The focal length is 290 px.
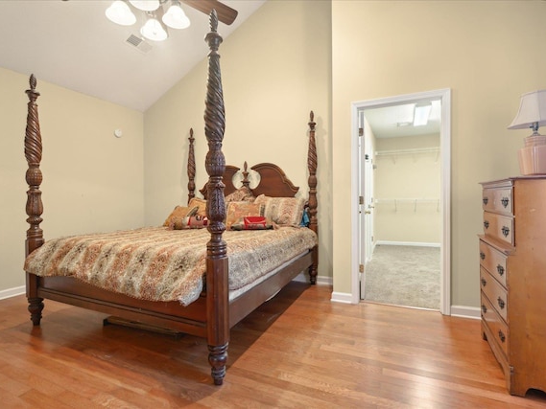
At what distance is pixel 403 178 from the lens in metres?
6.46

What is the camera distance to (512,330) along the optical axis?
5.00ft

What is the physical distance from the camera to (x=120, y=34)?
3.27 metres

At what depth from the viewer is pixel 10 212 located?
3.09 metres

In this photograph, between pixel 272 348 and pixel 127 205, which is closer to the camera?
pixel 272 348

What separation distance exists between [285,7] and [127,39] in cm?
203

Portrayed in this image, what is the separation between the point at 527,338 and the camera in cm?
150

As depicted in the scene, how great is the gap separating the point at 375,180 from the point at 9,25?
643 centimetres

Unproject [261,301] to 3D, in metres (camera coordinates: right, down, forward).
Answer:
(-0.09, 0.73, 2.16)

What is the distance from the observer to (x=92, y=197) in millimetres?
3914

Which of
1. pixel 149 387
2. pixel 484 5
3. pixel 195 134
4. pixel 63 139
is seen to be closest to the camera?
pixel 149 387

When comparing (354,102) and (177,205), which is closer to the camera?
(354,102)

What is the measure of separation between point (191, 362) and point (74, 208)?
2.94 m

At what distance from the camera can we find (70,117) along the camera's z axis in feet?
11.9

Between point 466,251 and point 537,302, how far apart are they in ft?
3.73

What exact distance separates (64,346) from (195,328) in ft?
3.76

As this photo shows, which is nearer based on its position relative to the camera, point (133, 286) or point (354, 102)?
point (133, 286)

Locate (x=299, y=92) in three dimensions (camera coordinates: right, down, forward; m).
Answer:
(0.34, -1.44, 3.67)

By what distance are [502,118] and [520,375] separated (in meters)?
1.97

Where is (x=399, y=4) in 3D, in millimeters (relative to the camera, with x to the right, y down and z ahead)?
(1183, -1879, 2708)

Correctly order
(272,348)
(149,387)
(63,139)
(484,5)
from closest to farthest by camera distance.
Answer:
(149,387) < (272,348) < (484,5) < (63,139)

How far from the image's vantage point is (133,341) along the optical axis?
2.14 m

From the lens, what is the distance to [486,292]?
2.01 metres
